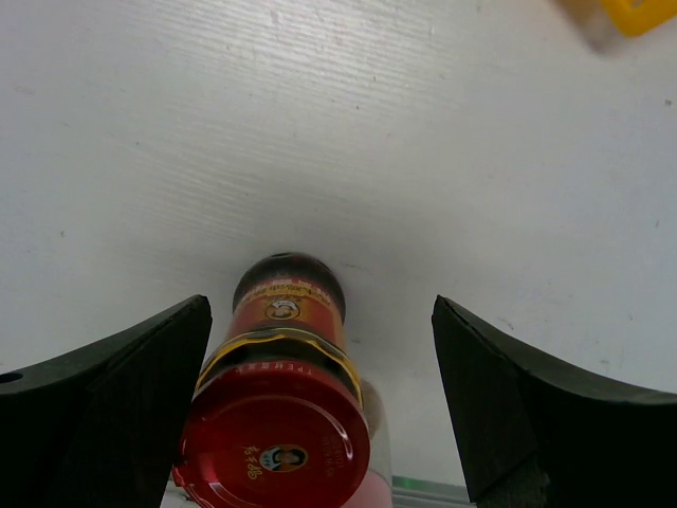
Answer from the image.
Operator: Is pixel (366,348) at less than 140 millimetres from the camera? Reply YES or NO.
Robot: NO
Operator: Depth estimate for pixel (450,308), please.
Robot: 132 millimetres
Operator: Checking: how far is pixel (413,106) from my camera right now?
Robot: 230 millimetres
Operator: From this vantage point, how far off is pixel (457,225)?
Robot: 254 millimetres
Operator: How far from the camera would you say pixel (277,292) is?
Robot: 195 millimetres
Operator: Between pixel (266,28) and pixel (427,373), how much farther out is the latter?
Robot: 73 millimetres
